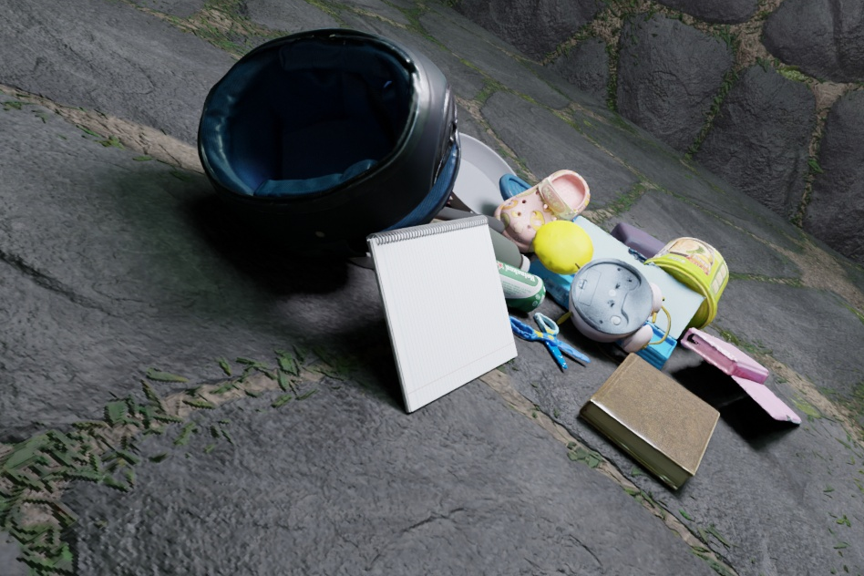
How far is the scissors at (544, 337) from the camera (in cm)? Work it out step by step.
Edge pixels: (509, 317), (589, 361)
True size parallel to the image plane ≈ 12.2 cm
Size in pixels = sqrt((589 - 509)^2 + (361 - 317)^2) = 91 px
Focal length ≈ 840 px
Depth = focal length * true size / size in pixels = 840 * 12.2 / 91 = 112.6 cm
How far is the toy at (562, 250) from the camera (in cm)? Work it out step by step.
Edge pixels: (531, 247), (593, 247)
True size parallel to the image plane ≈ 9.2 cm
Size in pixels = 593 - 531 = 62 px
Depth = focal length * true size / size in pixels = 840 * 9.2 / 62 = 124.6 cm
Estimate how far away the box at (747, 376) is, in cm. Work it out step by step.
Edge pixels: (687, 329), (800, 421)
True size parallel to the image plane ≈ 22.3 cm
Size in pixels = sqrt((800 - 687)^2 + (421 - 329)^2) = 146 px
Depth = focal length * true size / size in pixels = 840 * 22.3 / 146 = 128.3 cm
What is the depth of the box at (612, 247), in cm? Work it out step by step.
Edge pixels: (533, 259), (673, 348)
True size parallel to the image plane ≈ 25.6 cm
Size in pixels = sqrt((673 - 533)^2 + (348 - 259)^2) = 166 px
Depth = focal length * true size / size in pixels = 840 * 25.6 / 166 = 129.5 cm
